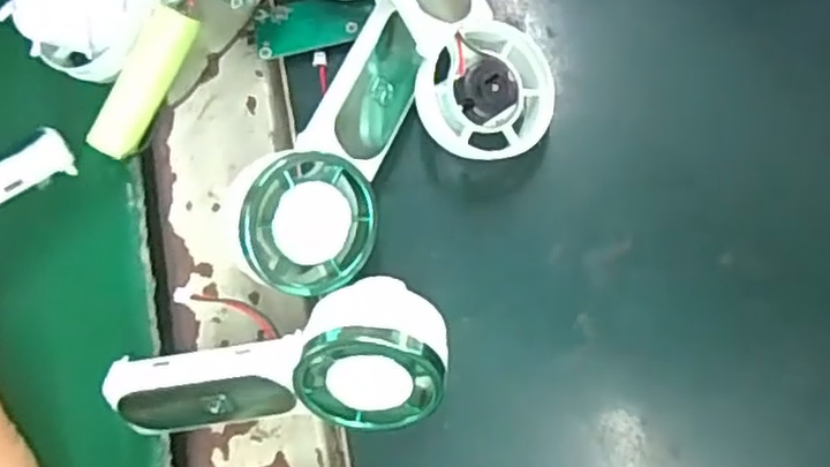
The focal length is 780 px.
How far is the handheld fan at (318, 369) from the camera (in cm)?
21.0
